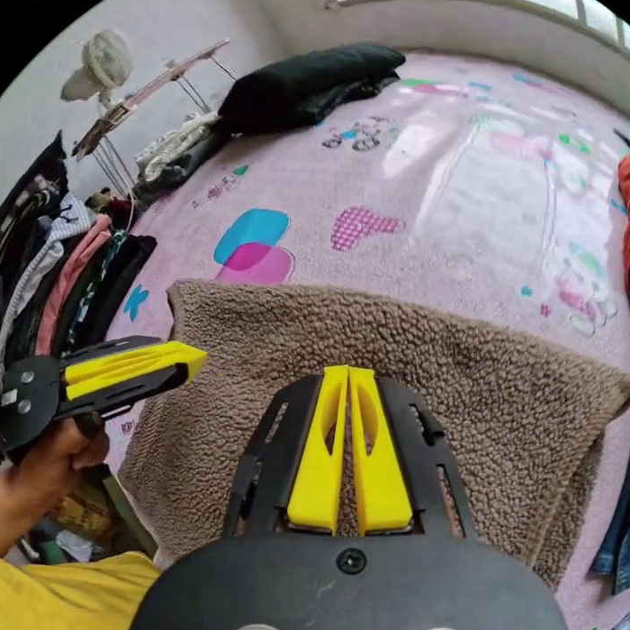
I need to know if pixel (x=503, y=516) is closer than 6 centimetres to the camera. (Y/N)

N

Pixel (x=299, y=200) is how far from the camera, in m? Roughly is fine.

That's 0.44 metres.

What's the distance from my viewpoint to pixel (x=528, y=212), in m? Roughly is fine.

It's about 0.28 metres away.

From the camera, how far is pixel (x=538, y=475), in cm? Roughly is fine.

11 centimetres, roughly.

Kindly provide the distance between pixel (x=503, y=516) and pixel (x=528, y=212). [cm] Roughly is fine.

Just about 40 centimetres.

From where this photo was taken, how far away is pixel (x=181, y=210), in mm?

The depth is 627 millimetres.

